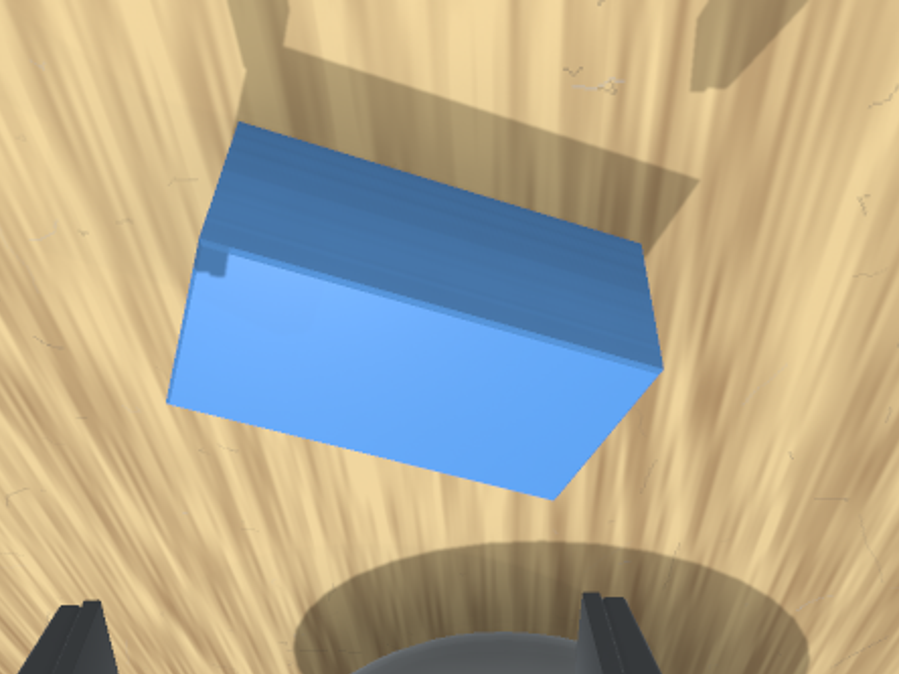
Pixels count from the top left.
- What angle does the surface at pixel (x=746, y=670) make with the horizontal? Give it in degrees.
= 0
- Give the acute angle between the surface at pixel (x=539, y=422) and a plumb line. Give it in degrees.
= 90
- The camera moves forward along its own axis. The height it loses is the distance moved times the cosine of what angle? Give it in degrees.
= 46
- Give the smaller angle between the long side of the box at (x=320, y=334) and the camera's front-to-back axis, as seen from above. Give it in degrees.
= 71
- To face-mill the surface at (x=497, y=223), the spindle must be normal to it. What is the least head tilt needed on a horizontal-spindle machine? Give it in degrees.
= 0
